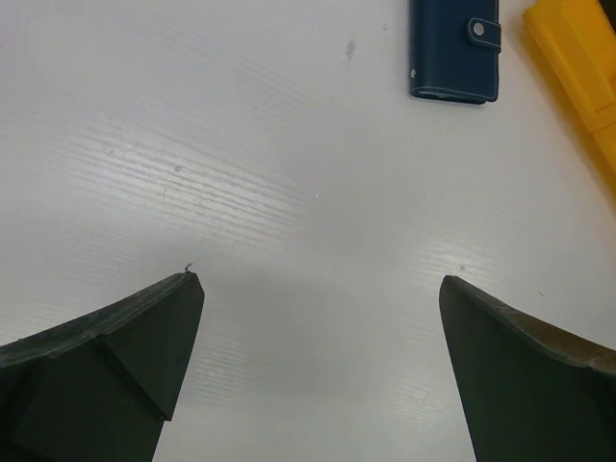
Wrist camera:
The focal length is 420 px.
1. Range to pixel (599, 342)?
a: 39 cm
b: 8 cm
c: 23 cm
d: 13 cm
a
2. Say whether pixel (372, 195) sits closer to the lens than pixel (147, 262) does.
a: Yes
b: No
b
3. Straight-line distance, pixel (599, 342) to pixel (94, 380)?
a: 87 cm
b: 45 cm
b
